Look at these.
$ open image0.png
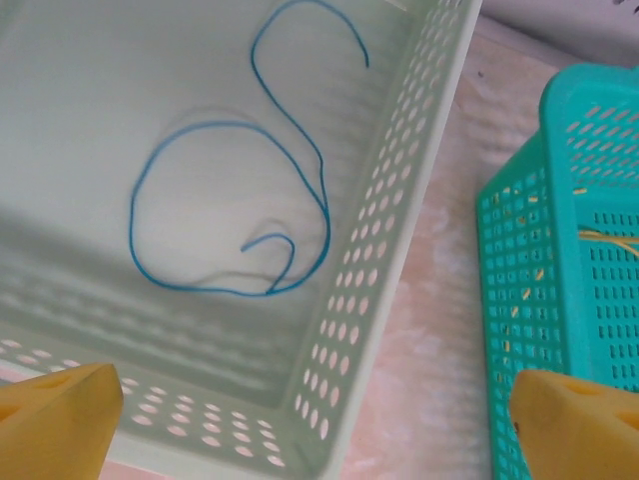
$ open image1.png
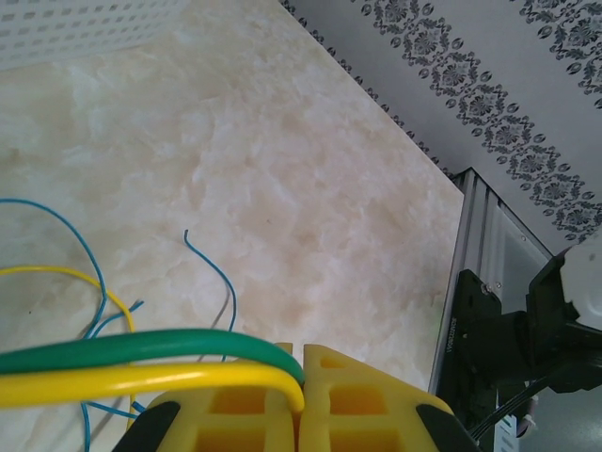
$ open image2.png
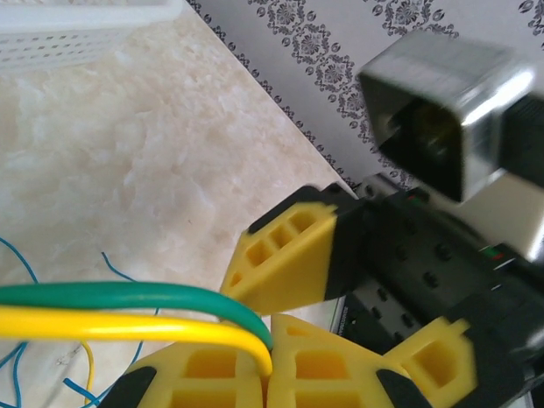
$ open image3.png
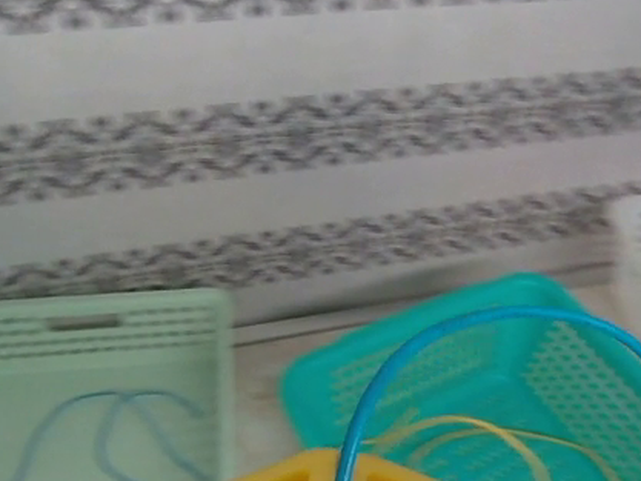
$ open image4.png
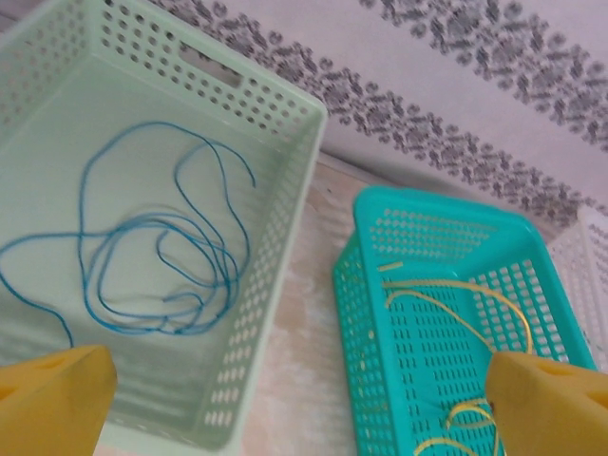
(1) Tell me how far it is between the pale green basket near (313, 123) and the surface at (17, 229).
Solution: 0.282 metres
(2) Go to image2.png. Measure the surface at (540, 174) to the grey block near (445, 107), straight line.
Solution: 0.033 metres
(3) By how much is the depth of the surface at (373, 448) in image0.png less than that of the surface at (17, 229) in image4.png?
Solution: 0.040 metres
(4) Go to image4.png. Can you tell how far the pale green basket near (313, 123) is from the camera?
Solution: 0.395 metres
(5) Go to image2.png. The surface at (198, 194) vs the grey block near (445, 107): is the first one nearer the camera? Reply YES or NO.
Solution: NO
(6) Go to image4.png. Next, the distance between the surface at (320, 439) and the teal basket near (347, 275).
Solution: 0.147 metres
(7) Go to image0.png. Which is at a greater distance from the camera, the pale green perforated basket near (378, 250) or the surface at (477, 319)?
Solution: the surface at (477, 319)
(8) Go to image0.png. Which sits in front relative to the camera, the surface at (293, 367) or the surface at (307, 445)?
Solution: the surface at (307, 445)
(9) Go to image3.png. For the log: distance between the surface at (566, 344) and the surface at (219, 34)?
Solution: 0.370 metres
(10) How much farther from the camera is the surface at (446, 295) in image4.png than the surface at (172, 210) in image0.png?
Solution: 0.227 metres
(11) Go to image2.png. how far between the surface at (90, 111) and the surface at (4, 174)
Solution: 0.098 metres
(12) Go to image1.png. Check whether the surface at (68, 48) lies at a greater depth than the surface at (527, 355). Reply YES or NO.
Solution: NO
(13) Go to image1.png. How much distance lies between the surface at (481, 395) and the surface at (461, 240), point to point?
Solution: 0.193 metres
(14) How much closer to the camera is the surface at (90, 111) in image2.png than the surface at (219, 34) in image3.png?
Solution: 0.116 metres
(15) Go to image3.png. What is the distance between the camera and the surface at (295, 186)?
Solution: 0.531 metres
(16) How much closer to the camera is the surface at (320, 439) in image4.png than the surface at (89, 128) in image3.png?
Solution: 0.125 metres
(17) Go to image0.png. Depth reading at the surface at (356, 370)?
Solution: 0.172 metres
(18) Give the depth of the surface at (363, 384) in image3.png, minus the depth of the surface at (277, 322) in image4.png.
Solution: 0.129 metres
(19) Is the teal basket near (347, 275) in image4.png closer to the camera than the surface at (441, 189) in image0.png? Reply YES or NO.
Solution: NO
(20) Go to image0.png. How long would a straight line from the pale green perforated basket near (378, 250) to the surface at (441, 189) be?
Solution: 0.116 metres
